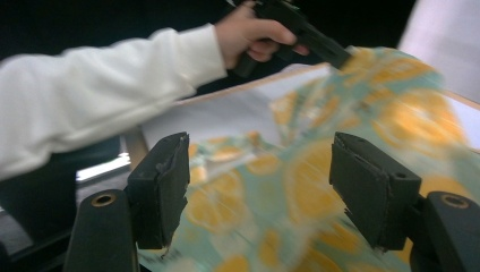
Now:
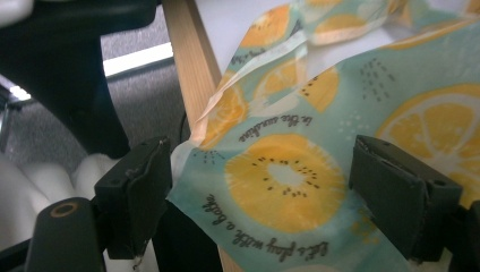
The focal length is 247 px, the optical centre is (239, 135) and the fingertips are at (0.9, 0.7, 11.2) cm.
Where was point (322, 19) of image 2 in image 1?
[216, 149]
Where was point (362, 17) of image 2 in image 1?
[238, 148]
